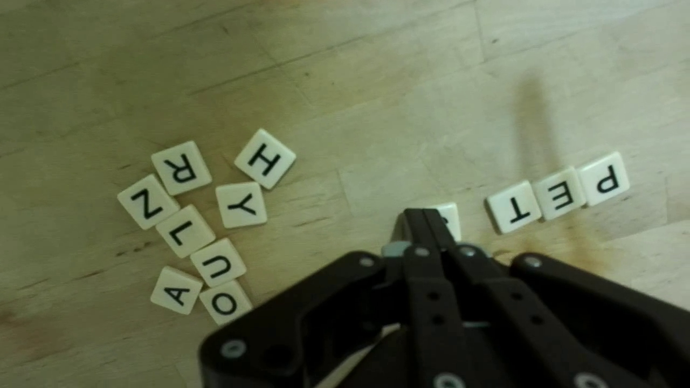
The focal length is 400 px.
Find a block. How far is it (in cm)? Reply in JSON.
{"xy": [149, 205], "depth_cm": 16.6}
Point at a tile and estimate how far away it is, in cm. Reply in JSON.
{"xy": [178, 286], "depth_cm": 17.8}
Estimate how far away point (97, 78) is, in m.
0.15
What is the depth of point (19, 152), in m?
0.16
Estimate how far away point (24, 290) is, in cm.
18.2
